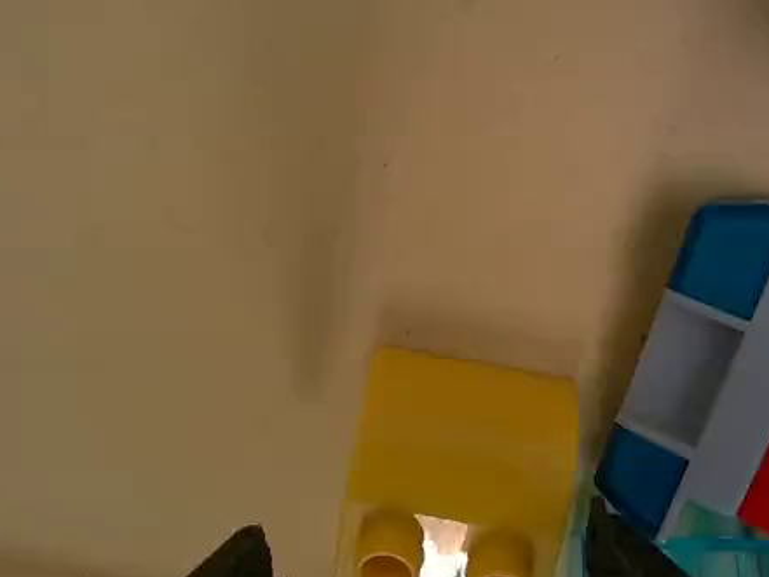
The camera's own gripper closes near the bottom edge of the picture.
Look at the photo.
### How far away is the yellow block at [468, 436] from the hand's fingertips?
1.7 centimetres

